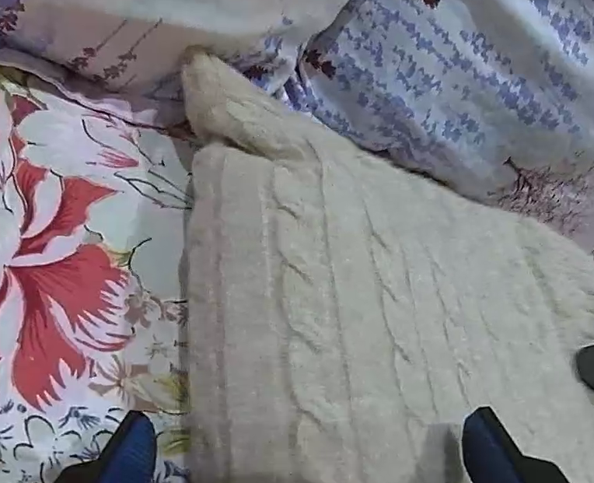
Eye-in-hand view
**At what distance from the camera does the spot at (344, 13) appear? Reply in plain English.**
From where the picture was taken, the spot at (344, 13) is about 24.3 cm away.

**is the spot at (496, 470) closer than 3.7 cm to the camera**
no

**How far does the spot at (461, 114) lie from the point of view of this shot? Reply in plain English.**
From where the picture was taken, the spot at (461, 114) is about 26.9 cm away.

**How far from the camera would you say the spot at (233, 56) is? Reply in plain English.**
From the lens, the spot at (233, 56) is about 18.7 cm away.

**I'd like the distance from the camera to the spot at (312, 3). Reply in plain English.**
The camera is separated from the spot at (312, 3) by 18.9 cm.

**Is it the spot at (569, 33) or the spot at (361, 258) that's closer to the camera? Reply in plain English.**
Between the spot at (569, 33) and the spot at (361, 258), the one that comes first in depth is the spot at (361, 258).

